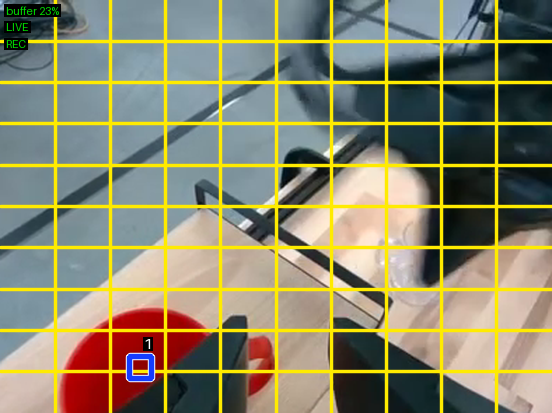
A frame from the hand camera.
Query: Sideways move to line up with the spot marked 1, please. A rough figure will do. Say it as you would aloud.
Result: left seventy-nine millimetres
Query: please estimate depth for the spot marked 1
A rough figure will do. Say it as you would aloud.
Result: two hundred eighty-four millimetres
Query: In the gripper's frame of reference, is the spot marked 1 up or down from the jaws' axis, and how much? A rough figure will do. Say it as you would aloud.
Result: down one hundred seven millimetres
